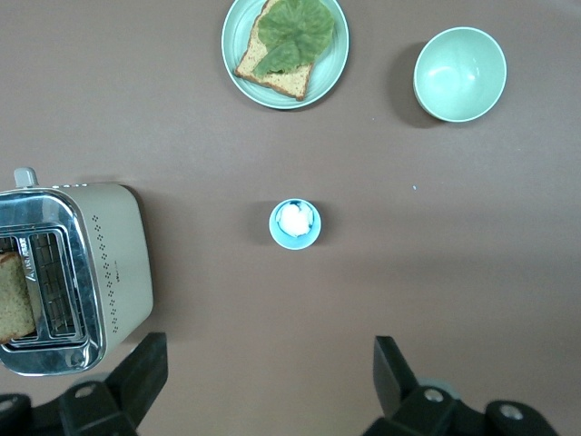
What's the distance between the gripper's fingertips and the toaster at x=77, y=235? Approx. 39.0 cm.
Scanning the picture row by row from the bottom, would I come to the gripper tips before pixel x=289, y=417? No.
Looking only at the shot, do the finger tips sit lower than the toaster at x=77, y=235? Yes.
